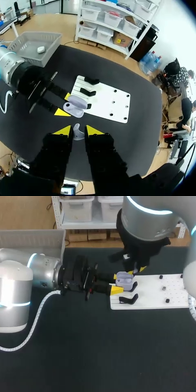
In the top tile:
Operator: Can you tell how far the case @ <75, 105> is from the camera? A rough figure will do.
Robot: I'd estimate 0.19m.
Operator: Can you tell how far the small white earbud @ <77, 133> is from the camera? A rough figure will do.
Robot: I'd estimate 0.10m.
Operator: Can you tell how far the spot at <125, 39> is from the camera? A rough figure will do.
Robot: I'd estimate 1.34m.
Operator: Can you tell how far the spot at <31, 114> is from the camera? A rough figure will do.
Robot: I'd estimate 0.28m.
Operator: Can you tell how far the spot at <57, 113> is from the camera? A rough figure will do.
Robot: I'd estimate 0.18m.
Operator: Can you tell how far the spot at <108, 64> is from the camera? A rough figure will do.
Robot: I'd estimate 0.49m.
